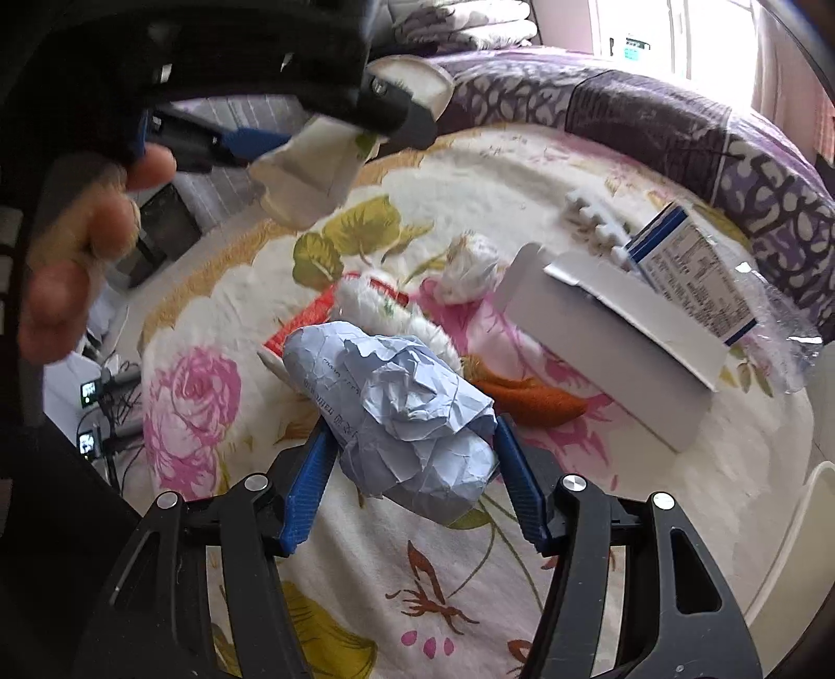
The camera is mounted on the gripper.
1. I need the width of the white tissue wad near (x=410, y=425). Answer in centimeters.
Around 4.8 centimetres
